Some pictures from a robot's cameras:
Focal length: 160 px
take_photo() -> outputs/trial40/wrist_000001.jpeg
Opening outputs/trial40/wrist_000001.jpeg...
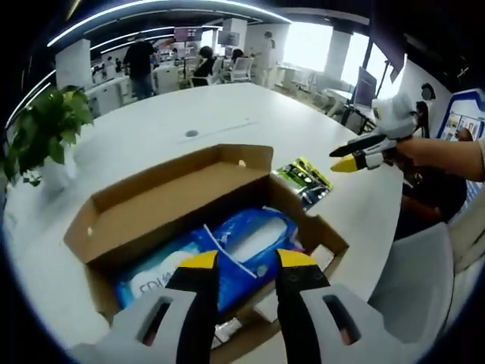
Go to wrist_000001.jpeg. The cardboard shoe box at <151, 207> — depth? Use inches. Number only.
8.0
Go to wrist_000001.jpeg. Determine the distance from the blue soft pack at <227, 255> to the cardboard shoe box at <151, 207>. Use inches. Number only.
5.2
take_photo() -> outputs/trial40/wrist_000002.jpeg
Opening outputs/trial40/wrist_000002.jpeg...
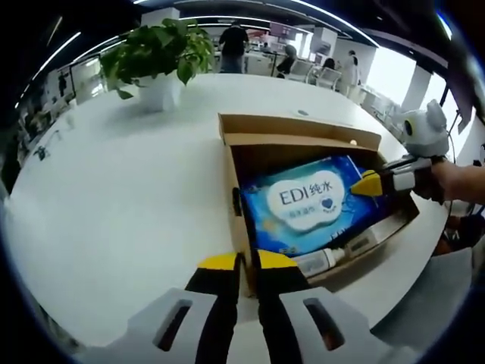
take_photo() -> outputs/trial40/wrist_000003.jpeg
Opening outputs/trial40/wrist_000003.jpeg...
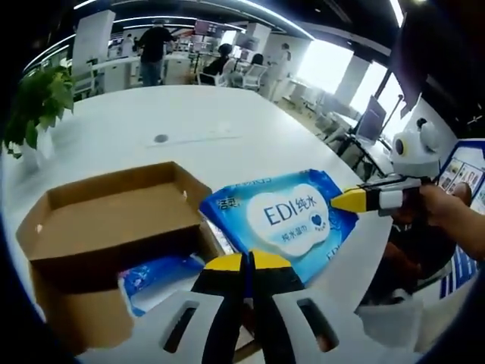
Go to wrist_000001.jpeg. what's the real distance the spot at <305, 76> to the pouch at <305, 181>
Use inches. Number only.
185.0
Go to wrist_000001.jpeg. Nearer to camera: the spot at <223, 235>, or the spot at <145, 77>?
spot at <223, 235>
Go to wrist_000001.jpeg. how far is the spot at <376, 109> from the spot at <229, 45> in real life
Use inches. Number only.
152.3
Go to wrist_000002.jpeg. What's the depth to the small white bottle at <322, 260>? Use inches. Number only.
6.2
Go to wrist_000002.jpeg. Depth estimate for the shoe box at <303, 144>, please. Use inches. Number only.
7.9
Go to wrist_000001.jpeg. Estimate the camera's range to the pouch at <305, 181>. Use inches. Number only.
14.0
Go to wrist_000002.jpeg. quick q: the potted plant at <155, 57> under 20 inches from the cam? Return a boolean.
true
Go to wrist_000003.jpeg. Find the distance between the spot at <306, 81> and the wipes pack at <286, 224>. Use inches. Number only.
209.6
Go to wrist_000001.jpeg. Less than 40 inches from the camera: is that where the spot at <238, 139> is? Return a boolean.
true
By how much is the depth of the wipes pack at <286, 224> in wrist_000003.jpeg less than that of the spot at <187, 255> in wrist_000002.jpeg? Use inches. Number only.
1.1
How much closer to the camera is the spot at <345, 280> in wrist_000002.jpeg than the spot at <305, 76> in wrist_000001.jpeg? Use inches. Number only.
137.5
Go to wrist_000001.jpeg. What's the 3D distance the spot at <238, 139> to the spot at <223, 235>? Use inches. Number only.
12.3
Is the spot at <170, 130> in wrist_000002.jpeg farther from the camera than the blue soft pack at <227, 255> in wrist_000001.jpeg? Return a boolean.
true
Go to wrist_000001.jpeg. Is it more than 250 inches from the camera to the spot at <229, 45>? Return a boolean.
false
